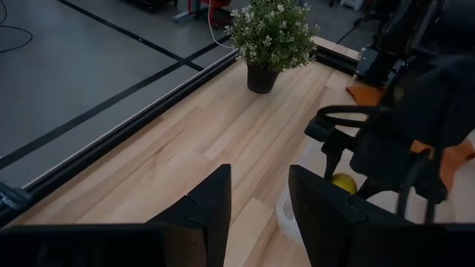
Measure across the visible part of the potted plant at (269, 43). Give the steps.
Physical size: about 14.3 cm
Endpoints: (240, 54), (308, 29)
Size in pixels = sqrt((308 - 240)^2 + (54 - 29)^2) = 72 px
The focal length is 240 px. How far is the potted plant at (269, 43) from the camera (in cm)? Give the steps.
Depth = focal length * physical size / size in pixels = 240 * 14.3 / 72 = 47.7 cm
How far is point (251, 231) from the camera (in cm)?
36.5
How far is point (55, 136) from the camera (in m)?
1.510
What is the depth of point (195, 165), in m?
0.435
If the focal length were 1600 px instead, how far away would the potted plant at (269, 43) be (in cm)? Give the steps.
Depth = focal length * physical size / size in pixels = 1600 * 14.3 / 72 = 317.8 cm
